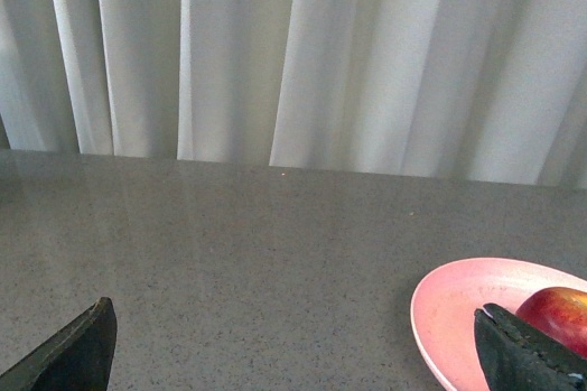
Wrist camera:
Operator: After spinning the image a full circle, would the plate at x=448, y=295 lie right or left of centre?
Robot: right
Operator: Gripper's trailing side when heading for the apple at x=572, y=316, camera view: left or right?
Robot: left
